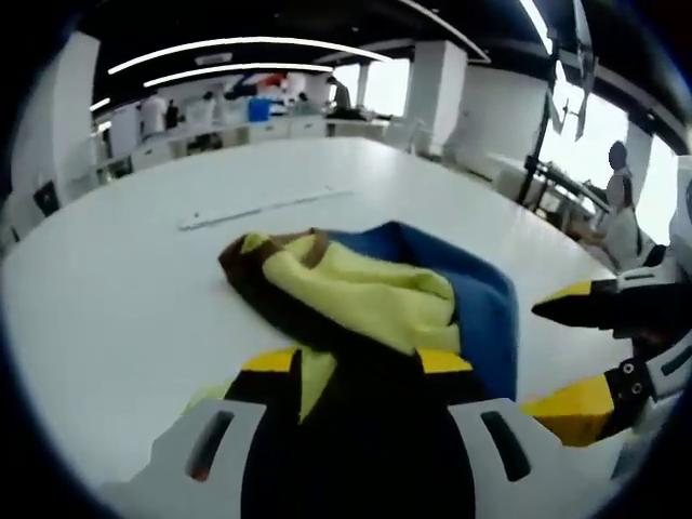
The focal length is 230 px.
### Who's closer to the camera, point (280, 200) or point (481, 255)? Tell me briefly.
point (481, 255)

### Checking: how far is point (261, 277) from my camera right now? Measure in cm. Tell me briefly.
It's about 18.5cm away.

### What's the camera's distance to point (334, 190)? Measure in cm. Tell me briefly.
Roughly 40.1cm.

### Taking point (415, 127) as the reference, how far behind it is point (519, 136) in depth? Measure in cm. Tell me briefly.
By about 92.6cm.

